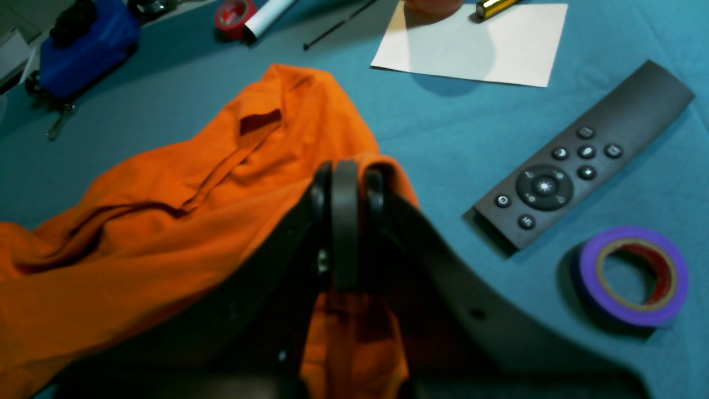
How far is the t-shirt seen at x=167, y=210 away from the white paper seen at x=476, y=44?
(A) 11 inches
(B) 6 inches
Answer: (A) 11 inches
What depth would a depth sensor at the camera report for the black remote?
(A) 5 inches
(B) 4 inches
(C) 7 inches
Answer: (C) 7 inches
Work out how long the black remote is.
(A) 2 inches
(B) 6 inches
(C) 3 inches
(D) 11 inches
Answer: (B) 6 inches
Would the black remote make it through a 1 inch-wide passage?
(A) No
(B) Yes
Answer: (A) No
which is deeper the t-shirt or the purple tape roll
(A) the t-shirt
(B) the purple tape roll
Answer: (A) the t-shirt
